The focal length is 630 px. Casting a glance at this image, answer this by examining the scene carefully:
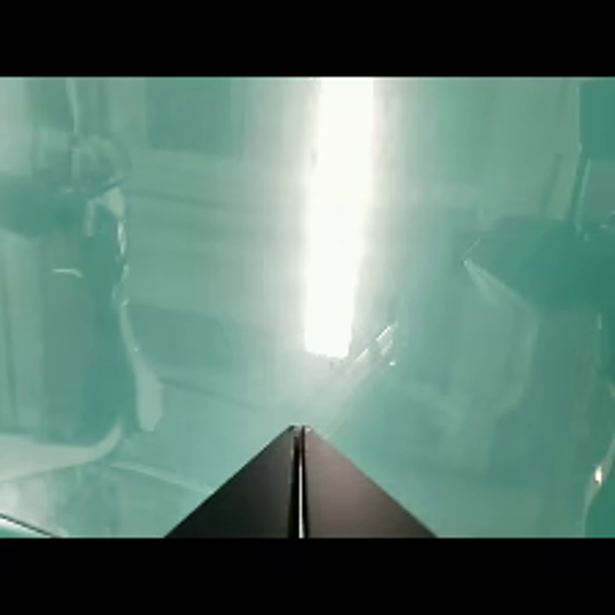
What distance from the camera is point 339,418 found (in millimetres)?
308

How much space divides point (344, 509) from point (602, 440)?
0.633 feet

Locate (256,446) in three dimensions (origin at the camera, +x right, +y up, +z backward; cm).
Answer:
(-0.5, -5.5, -33.2)

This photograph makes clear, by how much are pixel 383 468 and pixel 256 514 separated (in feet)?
0.67

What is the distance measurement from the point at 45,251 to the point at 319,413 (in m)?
0.17

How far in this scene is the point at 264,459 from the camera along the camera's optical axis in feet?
0.46

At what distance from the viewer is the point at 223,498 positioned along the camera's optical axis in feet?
0.40

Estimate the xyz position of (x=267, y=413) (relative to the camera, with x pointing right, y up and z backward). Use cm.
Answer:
(0.0, -3.7, -32.3)

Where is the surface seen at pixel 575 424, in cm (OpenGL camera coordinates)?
(12.9, -3.5, -26.4)

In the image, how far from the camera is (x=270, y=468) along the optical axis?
0.445ft

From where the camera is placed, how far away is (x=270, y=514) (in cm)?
11.6

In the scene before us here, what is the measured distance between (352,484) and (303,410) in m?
0.19

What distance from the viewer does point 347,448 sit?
1.021 ft

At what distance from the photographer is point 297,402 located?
31.4 centimetres

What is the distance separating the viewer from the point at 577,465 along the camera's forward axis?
270mm

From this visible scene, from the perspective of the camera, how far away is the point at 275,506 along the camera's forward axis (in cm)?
12.0
